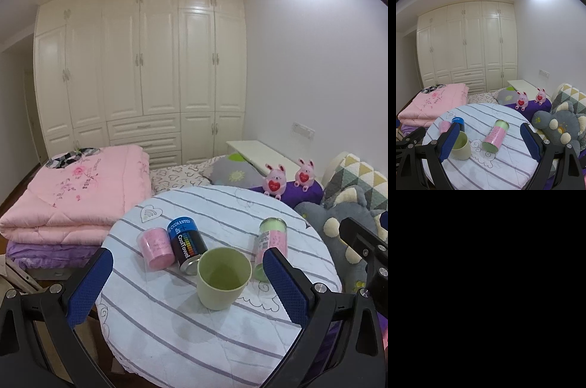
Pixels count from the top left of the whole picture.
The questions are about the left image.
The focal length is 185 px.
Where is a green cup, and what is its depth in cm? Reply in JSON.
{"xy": [223, 281], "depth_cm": 30.9}
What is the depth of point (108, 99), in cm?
159.6
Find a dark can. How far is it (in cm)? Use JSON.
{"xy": [186, 244], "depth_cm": 34.2}
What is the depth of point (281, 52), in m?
1.114
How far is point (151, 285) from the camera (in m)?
0.325
